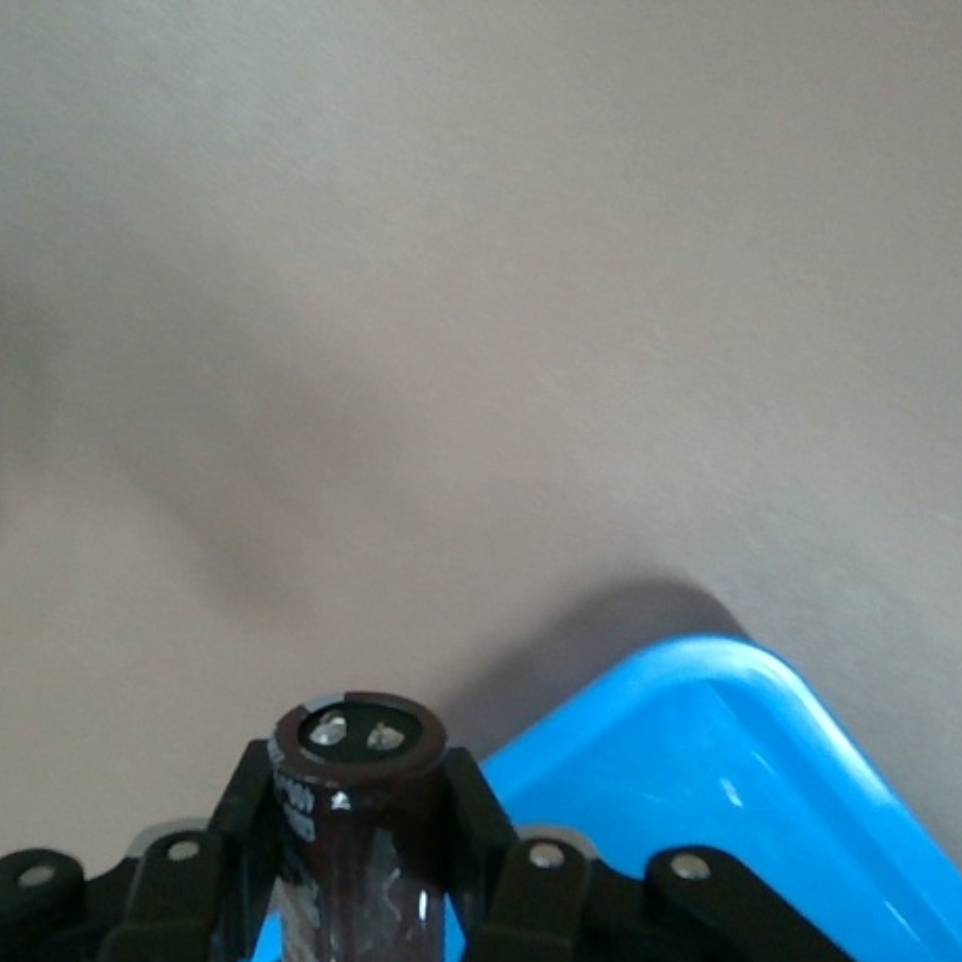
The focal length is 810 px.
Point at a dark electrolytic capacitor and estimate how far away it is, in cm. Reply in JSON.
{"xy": [357, 756], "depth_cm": 13.1}
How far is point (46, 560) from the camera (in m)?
0.277
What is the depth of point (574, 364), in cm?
25.3
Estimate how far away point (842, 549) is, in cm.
26.0
